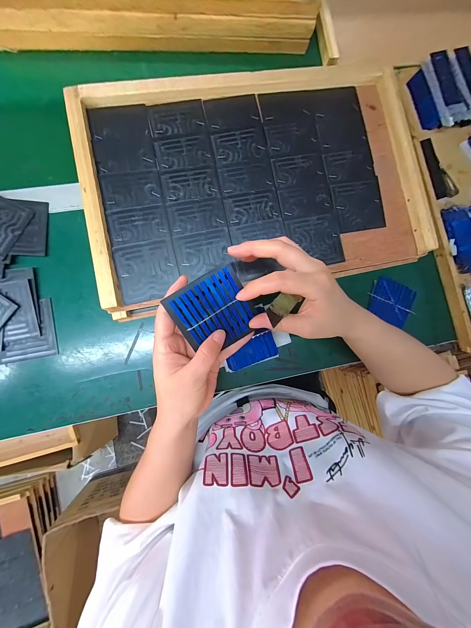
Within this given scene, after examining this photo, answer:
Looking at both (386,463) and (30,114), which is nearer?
(386,463)

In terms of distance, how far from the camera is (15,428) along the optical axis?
30.8 cm

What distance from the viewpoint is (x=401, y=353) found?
0.975 feet

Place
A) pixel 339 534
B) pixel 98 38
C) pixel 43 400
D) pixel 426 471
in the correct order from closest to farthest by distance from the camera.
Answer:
pixel 339 534 → pixel 426 471 → pixel 43 400 → pixel 98 38

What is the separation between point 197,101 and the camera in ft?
1.093

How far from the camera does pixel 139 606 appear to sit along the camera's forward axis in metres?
0.201

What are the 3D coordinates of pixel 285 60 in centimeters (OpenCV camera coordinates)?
(8.8, -44.5, 40.3)

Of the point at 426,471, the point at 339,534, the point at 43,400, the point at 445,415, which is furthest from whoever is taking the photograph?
the point at 43,400

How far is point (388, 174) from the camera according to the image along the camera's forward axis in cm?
35.5

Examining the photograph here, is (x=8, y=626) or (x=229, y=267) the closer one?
(x=229, y=267)

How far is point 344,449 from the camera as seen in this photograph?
0.835 ft

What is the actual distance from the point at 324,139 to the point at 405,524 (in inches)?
18.42

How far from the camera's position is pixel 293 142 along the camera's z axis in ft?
1.120

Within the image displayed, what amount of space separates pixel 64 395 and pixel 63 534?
0.745 meters

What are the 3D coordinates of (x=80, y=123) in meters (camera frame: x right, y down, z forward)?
(-0.203, -0.250, 0.301)

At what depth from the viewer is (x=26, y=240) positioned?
31.8cm

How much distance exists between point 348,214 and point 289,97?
0.198m

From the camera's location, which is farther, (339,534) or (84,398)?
(84,398)

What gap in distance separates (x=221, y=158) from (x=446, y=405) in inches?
16.92

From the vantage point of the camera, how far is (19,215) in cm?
31.9

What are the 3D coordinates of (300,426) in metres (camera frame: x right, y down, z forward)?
(0.085, 0.146, 0.298)

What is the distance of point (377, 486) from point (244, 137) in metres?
0.457

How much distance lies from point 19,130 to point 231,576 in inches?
23.84
